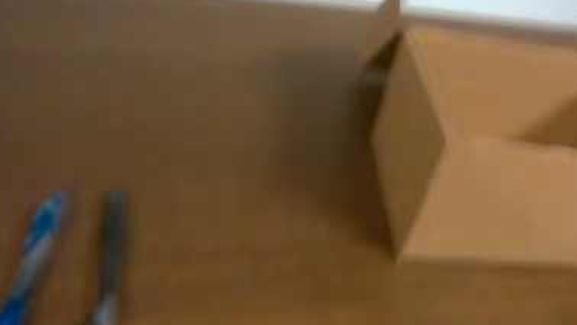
**Question:** Quick one: point (530, 28) or point (478, 261), which is farther out from the camera?
**Answer:** Point (530, 28)

**Question:** Point (119, 270) or point (319, 188): which one is farther away from the camera?
**Answer:** Point (319, 188)

**Question:** Estimate depth: point (553, 279).
**Answer:** ~0.315 m

**Question:** What depth would a depth sensor at the camera report for point (403, 185)?
**Answer:** ~0.319 m

**Question:** what is distance of point (379, 275) to the camera
**Answer:** ~0.304 m

**Question:** If you measured straight from point (403, 185) to point (119, 270) with a ruler, what would you get?
**Answer:** ~0.177 m

